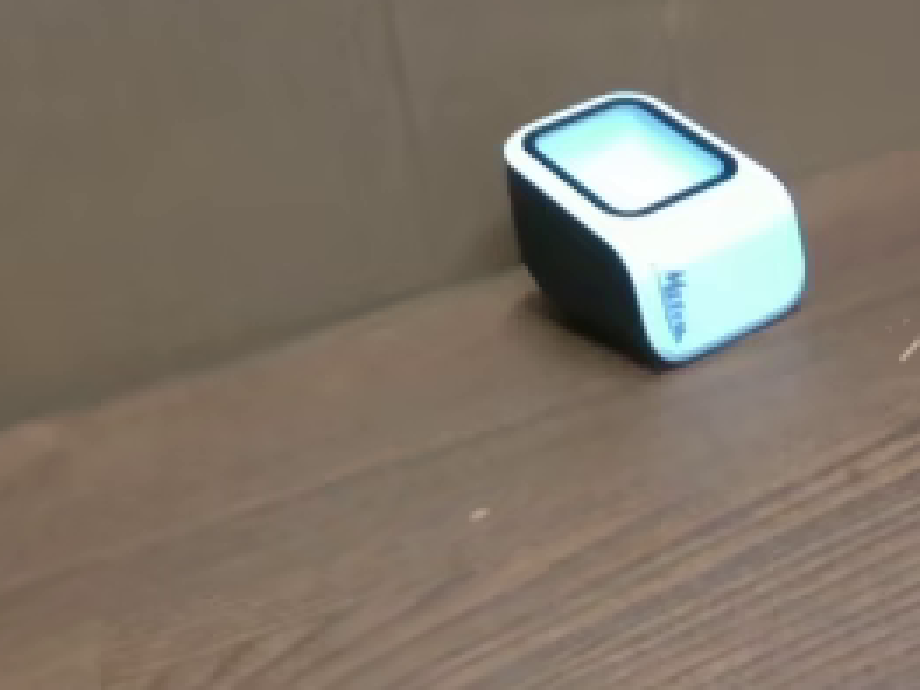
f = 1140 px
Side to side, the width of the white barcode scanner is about 11.0 cm.
